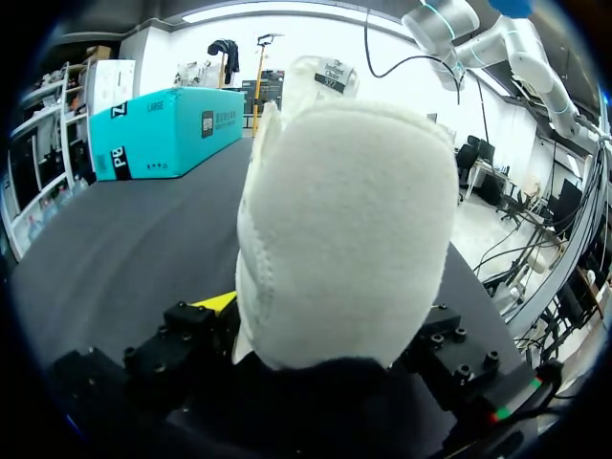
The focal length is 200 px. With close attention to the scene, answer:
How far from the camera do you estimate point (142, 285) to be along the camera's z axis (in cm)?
11.3

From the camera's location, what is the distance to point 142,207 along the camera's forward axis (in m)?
0.201

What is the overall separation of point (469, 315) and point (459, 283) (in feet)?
0.135

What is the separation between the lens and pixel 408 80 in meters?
2.266

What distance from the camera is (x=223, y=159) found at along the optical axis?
0.385 meters

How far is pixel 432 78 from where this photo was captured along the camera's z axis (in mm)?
2182

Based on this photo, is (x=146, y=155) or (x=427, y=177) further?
(x=146, y=155)

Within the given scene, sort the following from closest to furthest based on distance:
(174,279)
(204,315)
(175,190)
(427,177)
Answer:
1. (427,177)
2. (204,315)
3. (174,279)
4. (175,190)

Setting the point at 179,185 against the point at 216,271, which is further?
the point at 179,185

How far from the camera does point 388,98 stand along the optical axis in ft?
8.077

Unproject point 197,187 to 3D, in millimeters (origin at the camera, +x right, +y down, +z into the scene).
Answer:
(-166, -55, 260)

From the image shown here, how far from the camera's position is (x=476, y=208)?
8.467ft

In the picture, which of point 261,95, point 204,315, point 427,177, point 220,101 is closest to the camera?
point 427,177

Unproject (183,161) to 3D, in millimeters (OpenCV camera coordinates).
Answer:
(-220, -110, 285)

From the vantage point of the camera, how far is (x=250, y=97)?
7.153 feet

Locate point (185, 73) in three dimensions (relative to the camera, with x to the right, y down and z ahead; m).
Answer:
(-2.037, -2.465, 2.075)

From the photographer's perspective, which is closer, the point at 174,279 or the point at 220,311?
the point at 220,311

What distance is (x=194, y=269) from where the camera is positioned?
0.140m

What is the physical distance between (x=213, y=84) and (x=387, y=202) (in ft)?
10.436

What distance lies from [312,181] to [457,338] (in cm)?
7.9

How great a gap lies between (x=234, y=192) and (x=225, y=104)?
0.319m

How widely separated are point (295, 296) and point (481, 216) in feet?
11.774

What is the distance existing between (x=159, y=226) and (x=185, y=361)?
0.188 metres
